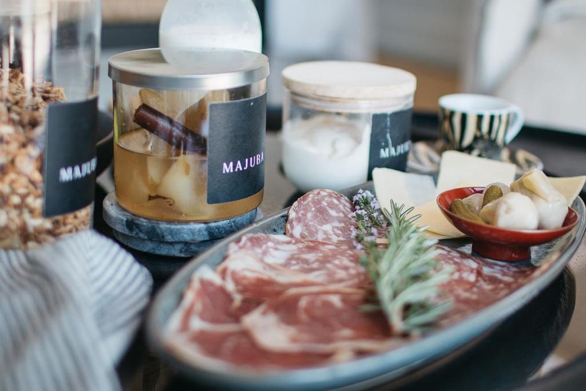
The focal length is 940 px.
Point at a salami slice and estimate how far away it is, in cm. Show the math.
Position in the image: (319, 323)
Endpoints: (242, 319), (399, 339)
Apparent size = sqrt((399 - 242)^2 + (339 - 319)^2) = 158 px
Physical size: about 8.3 cm
Depth = focal length * physical size / apparent size = 940 * 8.3 / 158 = 49.4 cm
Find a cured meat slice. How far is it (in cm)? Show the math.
Position in the image: (222, 331)
Endpoints: (179, 307), (325, 362)
Apparent size = sqrt((325 - 179)^2 + (362 - 307)^2) = 156 px
Physical size: about 8.0 cm
Depth = focal length * physical size / apparent size = 940 * 8.0 / 156 = 48.2 cm
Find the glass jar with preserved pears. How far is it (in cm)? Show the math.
Position in the image: (189, 133)
Endpoints: (187, 220), (190, 51)
Apparent size = sqrt((190 - 187)^2 + (220 - 51)^2) = 169 px
Physical size: about 10.9 cm
Depth = focal length * physical size / apparent size = 940 * 10.9 / 169 = 60.6 cm
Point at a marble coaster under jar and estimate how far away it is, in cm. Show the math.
Position in the image: (169, 230)
Endpoints: (106, 223), (250, 223)
Apparent size = 250 - 106 = 144 px
Physical size: about 9.6 cm
Depth = focal length * physical size / apparent size = 940 * 9.6 / 144 = 62.7 cm
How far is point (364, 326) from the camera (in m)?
0.496
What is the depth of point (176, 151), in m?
0.602
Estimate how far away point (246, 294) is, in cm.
52.5
